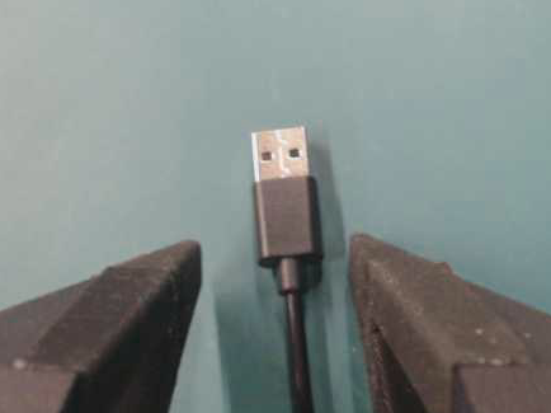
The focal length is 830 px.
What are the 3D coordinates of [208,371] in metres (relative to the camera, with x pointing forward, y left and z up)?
(0.153, 0.012, -0.031)

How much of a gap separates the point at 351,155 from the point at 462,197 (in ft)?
0.076

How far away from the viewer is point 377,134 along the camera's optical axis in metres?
0.165

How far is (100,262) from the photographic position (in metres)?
0.161

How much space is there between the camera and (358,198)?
161 millimetres

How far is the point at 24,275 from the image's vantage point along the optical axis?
0.530 ft

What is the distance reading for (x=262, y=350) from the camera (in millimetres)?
153

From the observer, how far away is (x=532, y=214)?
15.7 centimetres

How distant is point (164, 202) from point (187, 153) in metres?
0.011

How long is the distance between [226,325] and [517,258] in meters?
0.056

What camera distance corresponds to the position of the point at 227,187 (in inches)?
6.47

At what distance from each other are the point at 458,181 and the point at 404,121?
0.016 metres

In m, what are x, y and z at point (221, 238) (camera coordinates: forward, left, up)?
(0.161, 0.011, -0.006)

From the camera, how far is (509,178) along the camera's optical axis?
0.160 m

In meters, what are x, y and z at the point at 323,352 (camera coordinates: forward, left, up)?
(0.152, -0.009, -0.027)

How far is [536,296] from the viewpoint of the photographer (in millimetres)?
151

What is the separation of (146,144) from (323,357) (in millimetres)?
56
